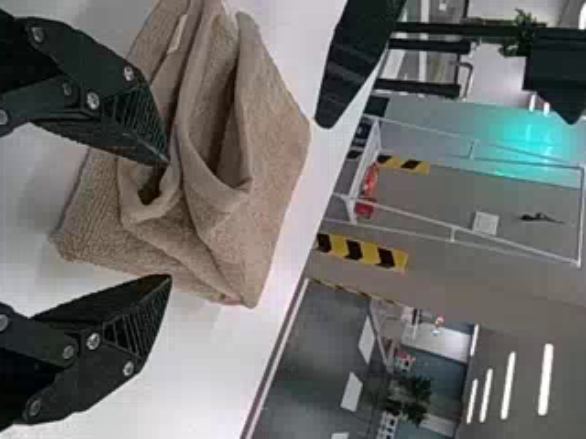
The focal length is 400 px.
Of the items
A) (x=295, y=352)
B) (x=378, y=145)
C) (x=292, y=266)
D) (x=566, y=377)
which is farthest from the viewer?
(x=566, y=377)

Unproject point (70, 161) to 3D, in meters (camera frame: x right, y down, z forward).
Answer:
(-0.121, -0.031, 0.221)

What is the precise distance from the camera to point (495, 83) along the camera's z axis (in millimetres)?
8820

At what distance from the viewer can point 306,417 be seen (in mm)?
4355

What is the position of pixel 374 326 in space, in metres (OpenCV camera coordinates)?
(1.594, 2.089, 7.686)

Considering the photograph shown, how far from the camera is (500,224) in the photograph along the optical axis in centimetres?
212.2

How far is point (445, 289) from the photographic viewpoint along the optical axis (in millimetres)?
2252

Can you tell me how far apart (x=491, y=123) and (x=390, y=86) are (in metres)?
0.810

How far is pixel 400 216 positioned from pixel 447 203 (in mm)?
288

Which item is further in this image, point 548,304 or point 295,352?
point 295,352

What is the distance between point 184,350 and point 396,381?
1525.9 cm

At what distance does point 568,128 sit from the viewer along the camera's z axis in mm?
2333

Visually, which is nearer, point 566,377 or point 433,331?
point 566,377

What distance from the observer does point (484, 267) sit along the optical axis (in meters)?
2.028

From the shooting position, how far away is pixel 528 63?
1806 millimetres

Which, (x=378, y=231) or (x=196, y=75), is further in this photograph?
(x=378, y=231)

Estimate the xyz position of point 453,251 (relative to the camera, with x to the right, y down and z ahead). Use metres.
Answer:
(0.867, 0.173, 2.107)

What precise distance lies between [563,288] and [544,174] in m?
0.691

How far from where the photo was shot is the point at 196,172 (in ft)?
0.691

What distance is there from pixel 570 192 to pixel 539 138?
43.4 centimetres

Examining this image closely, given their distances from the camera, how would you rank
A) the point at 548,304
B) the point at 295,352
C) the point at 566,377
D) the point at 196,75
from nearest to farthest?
the point at 196,75
the point at 548,304
the point at 295,352
the point at 566,377

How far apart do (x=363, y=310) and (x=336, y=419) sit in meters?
1.741

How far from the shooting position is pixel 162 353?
33.3 cm
